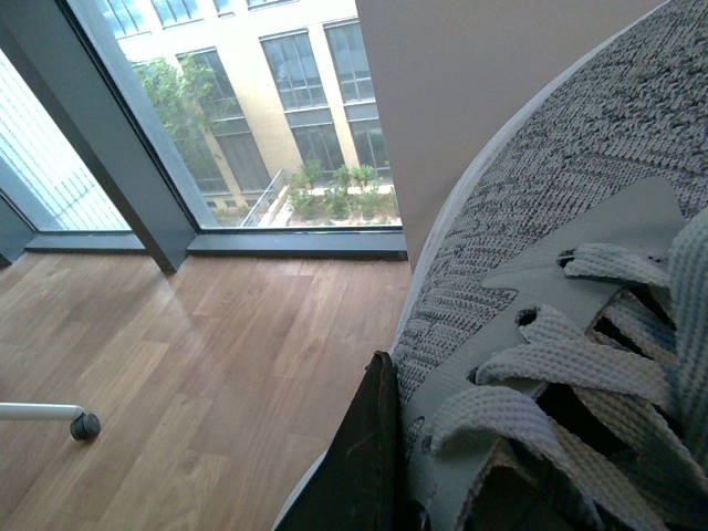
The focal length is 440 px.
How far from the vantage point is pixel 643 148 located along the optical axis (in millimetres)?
92

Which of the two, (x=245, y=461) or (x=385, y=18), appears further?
(x=245, y=461)

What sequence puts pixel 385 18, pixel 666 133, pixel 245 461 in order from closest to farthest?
1. pixel 666 133
2. pixel 385 18
3. pixel 245 461

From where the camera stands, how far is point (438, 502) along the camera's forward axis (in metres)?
0.065

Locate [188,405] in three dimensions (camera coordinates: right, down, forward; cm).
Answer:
(-37.0, 30.0, 98.7)

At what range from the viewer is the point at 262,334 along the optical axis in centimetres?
110.1

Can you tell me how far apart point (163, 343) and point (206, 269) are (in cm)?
30.4

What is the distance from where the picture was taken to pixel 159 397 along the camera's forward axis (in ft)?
3.359

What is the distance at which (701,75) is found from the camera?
0.094m

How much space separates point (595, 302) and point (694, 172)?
0.037 meters

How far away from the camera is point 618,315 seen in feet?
0.233

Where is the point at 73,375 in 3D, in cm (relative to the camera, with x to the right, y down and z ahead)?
(-74.5, 27.6, 116.5)

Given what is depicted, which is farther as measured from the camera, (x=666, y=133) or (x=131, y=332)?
(x=131, y=332)

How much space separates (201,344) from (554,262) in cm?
114.5

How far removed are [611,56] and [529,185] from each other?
0.046m

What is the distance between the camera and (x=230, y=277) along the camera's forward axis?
1.329m

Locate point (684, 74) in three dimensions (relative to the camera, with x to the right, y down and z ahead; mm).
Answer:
(72, -43, 96)

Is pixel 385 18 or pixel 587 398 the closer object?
pixel 587 398

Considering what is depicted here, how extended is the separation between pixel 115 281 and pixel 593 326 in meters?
1.638

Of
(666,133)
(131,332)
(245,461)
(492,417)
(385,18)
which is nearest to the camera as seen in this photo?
(492,417)

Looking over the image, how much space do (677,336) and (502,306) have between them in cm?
2.7

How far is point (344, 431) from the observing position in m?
0.073

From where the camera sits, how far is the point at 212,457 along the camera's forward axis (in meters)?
0.870
